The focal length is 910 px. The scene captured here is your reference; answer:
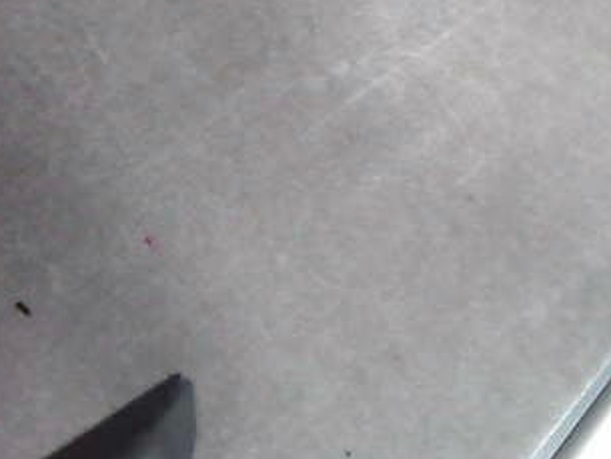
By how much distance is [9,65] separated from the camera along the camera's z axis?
32.2cm

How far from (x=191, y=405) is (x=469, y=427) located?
0.710ft

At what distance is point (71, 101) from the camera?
324mm

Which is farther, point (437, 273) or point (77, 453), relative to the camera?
point (437, 273)

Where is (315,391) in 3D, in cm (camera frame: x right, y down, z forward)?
(0.4, 5.5, 31.5)

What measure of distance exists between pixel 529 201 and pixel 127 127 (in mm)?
160

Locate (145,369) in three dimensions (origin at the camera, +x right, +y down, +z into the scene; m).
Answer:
(-0.050, 0.044, 0.302)

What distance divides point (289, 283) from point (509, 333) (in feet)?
0.29

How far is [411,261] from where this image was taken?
1.119 ft

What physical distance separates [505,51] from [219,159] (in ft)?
0.46

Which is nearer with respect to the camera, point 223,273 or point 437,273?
point 223,273

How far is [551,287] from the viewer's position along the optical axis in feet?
1.16

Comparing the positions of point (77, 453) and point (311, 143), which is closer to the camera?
point (77, 453)

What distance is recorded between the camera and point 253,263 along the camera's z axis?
32.3cm

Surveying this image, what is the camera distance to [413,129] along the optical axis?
14.20 inches

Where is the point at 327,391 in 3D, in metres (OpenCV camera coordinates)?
(0.008, 0.055, 0.316)

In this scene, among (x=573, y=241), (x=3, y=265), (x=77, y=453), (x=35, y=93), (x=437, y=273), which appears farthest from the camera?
(x=573, y=241)

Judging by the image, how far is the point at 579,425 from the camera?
0.34m

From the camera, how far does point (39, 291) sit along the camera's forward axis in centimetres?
30.1

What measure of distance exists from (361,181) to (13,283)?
12.5 centimetres

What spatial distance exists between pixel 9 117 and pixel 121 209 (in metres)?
0.05

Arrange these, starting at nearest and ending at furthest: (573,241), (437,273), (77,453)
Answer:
(77,453), (437,273), (573,241)

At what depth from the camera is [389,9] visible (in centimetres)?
37.7
